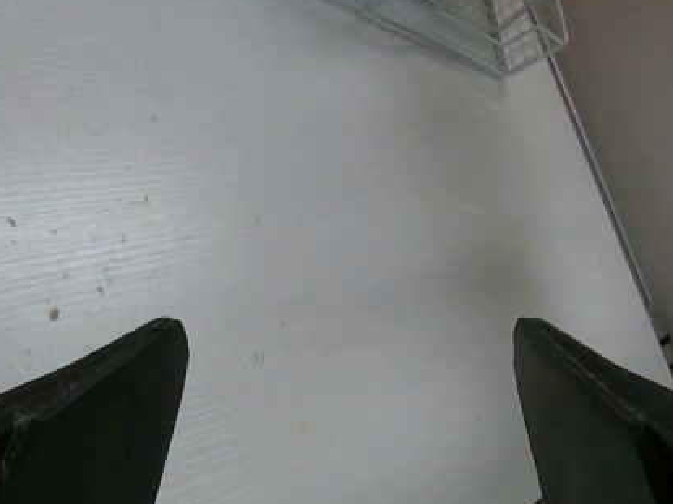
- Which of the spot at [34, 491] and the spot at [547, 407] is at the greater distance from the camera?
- the spot at [547, 407]
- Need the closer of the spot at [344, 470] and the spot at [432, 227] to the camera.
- the spot at [344, 470]
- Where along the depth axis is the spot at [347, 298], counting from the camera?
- 40.4 cm
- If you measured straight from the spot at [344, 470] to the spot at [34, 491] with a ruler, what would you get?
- 29.4 cm
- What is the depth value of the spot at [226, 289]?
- 35.2 cm
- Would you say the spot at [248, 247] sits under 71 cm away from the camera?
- yes
